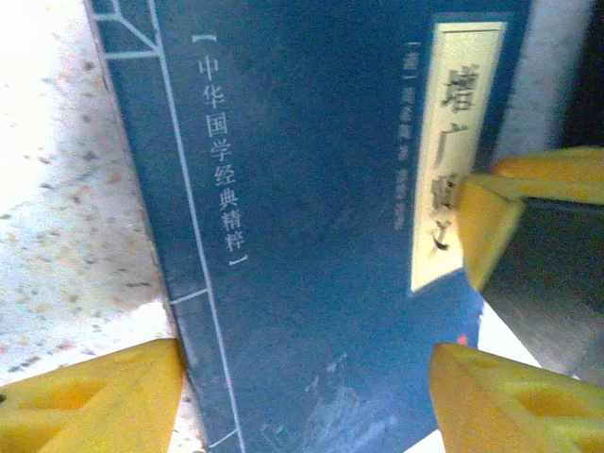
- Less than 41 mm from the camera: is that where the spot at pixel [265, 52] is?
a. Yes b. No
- b
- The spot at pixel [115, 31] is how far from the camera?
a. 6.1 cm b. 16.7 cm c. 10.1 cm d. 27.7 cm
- a
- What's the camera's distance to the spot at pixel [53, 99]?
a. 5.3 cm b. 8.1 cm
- b
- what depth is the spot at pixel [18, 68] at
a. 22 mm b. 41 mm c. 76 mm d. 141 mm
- c
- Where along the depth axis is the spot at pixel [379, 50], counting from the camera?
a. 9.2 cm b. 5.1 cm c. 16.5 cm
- a
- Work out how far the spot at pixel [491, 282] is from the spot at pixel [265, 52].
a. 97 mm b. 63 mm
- a
